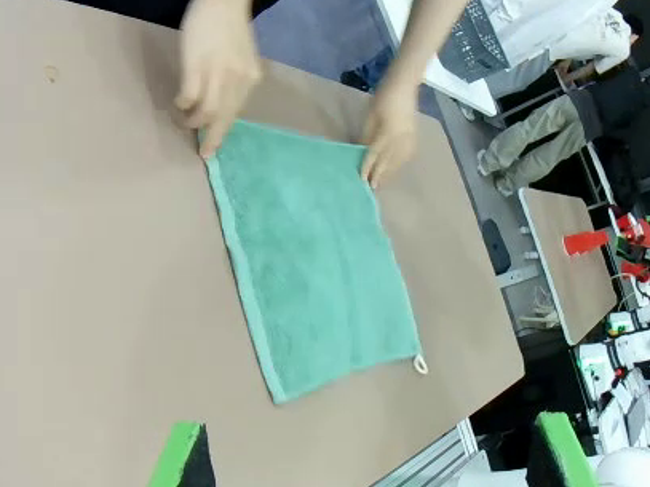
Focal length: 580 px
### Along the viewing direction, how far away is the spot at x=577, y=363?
196.7 centimeters.

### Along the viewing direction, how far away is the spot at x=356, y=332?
74.3 centimeters.

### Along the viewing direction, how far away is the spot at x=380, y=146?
88.6 centimeters.

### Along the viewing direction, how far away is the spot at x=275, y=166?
73.0 centimeters.

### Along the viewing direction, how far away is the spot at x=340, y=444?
64.1 centimeters.

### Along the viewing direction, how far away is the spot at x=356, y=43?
312.9 centimeters.

